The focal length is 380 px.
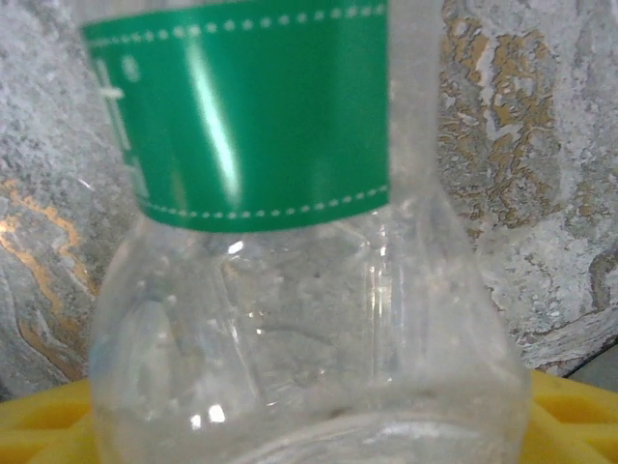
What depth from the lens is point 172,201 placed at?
78 millimetres

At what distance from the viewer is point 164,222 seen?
8.0cm

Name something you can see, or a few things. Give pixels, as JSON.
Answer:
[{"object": "green label", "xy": [242, 116]}]

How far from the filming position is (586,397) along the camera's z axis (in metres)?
0.068

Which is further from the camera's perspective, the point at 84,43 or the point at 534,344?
the point at 534,344

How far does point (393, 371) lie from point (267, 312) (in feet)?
0.111

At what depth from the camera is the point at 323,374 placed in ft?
0.284

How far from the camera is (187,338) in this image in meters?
0.082

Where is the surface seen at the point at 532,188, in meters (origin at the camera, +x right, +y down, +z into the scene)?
(0.058, -0.011, 0.097)

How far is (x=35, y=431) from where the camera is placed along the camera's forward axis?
0.196 ft

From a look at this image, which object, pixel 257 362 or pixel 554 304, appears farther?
pixel 554 304

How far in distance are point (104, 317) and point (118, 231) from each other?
0.073 ft

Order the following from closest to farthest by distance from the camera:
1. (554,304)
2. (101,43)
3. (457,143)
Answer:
(101,43), (457,143), (554,304)

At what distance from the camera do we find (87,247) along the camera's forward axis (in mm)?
84

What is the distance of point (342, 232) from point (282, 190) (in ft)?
0.059

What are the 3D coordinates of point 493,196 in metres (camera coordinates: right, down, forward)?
(0.047, -0.009, 0.096)

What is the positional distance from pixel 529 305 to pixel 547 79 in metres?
0.068

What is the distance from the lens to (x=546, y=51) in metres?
0.081
